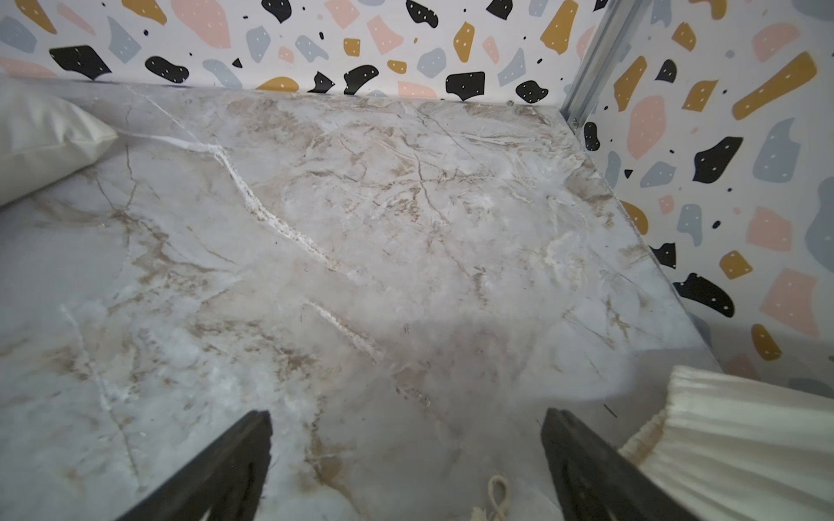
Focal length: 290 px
Lateral offset direction of the drawstring at x=497, y=491 relative to the TCP: left or right?
=> Right, no doubt.
Give the along-axis distance from the fingertip plane to the drawstring at x=497, y=491. Measure in m.
=> 0.026 metres along the approach axis.
How far is the drawstring at x=497, y=491 from the tool's pointing line, up or down, in the wrist camera image? Measure in m.
=> Shift 0.087 metres down to line up.
